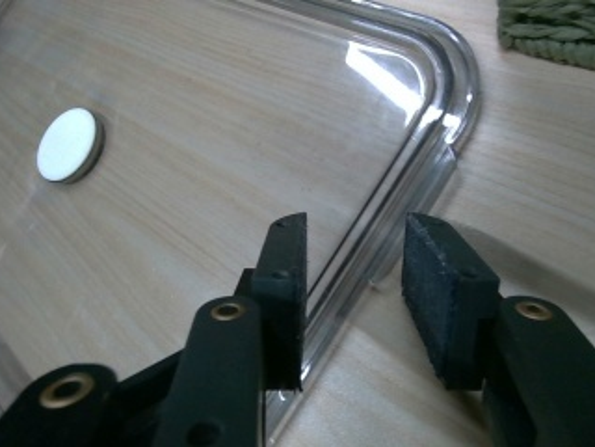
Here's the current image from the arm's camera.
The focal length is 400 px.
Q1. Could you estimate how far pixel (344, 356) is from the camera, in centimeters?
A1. 11.1 cm

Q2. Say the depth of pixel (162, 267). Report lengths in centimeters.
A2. 14.6 cm

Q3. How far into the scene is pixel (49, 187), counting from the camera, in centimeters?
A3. 18.8 cm

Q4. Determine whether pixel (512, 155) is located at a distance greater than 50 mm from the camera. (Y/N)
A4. Y

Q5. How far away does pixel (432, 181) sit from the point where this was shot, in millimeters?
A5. 114 mm

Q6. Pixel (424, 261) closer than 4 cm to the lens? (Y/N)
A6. N

